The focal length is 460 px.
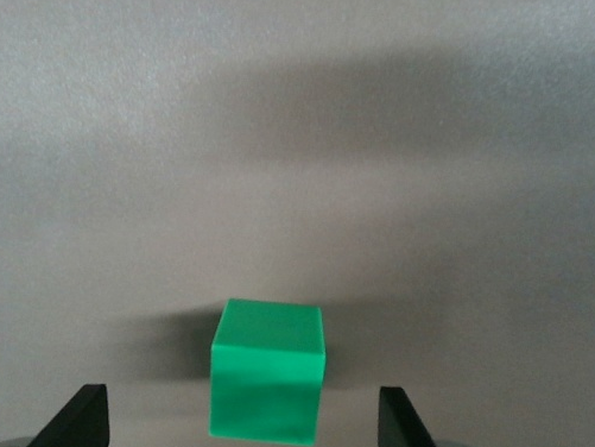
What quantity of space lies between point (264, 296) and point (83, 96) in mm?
89

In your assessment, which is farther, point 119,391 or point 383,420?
point 119,391

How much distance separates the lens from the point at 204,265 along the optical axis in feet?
0.517

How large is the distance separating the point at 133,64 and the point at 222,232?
0.060 metres

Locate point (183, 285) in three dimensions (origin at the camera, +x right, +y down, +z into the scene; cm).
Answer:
(-4.0, 2.2, 15.9)

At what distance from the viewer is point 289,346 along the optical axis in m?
0.136

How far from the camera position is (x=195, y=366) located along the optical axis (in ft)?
0.551

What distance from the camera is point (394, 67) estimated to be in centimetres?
14.2

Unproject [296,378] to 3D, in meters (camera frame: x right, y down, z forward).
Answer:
(0.000, 0.046, 0.135)

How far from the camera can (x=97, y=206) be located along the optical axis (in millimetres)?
153

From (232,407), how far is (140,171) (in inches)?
3.18

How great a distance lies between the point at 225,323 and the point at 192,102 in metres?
0.071

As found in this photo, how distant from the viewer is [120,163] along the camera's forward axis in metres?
0.150

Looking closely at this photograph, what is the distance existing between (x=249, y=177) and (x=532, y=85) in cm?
9.1

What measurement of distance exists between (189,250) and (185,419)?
69 millimetres

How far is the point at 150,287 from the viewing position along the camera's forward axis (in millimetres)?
160

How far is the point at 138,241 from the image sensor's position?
15.6 cm

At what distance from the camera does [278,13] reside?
139 millimetres

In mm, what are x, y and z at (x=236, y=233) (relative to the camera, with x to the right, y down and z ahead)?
(-21, 3, 155)

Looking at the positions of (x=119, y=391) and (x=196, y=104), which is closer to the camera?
(x=196, y=104)
